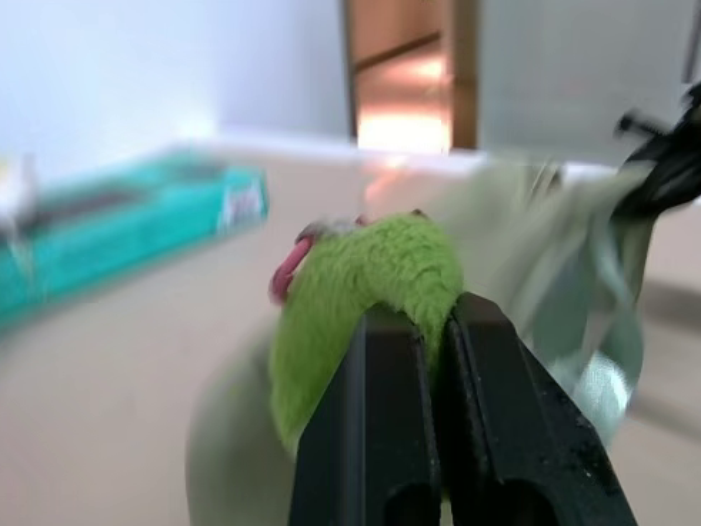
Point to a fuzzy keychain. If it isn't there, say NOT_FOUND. (x=357, y=282)
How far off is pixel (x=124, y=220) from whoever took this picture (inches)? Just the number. 20.0
